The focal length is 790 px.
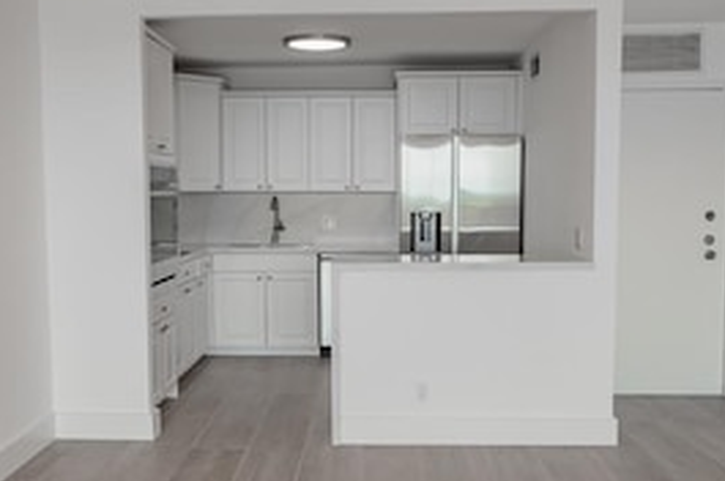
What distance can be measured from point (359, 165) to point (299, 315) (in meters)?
1.42

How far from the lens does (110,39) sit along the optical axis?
14.4 feet

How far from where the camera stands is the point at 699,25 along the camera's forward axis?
5.27 m

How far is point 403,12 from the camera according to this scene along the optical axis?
170 inches

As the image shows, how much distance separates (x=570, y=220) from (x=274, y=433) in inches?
87.0

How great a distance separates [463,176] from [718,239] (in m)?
1.97

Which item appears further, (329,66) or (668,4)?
(329,66)

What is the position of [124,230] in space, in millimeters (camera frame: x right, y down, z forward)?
(-1360, -52, 4443)

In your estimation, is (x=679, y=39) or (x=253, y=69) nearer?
(x=679, y=39)

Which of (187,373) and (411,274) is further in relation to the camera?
(187,373)

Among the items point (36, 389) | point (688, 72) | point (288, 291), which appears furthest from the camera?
point (288, 291)

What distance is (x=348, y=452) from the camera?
4328mm

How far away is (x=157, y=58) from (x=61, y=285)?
156 centimetres

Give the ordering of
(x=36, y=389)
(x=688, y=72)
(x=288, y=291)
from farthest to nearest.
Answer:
(x=288, y=291)
(x=688, y=72)
(x=36, y=389)

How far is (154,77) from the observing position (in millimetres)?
4913

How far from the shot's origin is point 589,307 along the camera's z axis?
4420 mm

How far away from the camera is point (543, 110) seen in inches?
223

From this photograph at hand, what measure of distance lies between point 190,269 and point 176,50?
5.49ft

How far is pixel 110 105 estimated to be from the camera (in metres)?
4.41

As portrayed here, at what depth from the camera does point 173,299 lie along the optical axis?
551 cm

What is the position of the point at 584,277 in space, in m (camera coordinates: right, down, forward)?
(1.23, 0.21, 4.41)

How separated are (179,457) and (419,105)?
3632 mm

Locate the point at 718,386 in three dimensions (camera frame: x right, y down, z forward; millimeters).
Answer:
(2445, 1013, 5466)
